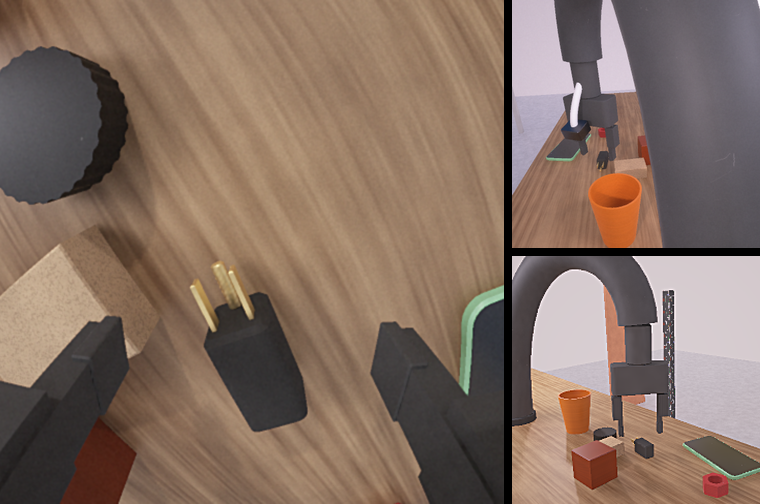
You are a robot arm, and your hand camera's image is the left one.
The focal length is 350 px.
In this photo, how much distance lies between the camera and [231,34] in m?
0.101

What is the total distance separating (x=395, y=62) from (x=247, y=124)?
0.057m

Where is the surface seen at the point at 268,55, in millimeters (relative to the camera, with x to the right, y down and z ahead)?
(6, -66, 103)

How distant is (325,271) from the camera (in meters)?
0.125

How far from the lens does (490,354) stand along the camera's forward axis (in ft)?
0.413

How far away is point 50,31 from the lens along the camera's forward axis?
9.9 centimetres

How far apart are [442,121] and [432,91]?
12mm

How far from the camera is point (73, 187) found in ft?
0.314

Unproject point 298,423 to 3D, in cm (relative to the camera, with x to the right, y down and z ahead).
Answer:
(2.2, 8.0, 14.8)

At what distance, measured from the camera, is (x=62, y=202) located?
11.9 cm

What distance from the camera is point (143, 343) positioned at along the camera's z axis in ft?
0.365

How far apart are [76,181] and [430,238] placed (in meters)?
0.125

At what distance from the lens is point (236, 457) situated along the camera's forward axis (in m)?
0.156

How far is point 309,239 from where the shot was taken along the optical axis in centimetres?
12.1

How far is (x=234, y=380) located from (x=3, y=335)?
9.1 cm

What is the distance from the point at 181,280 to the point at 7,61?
0.119 meters

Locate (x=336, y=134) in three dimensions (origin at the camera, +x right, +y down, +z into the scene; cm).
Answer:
(2.9, -4.0, 11.0)
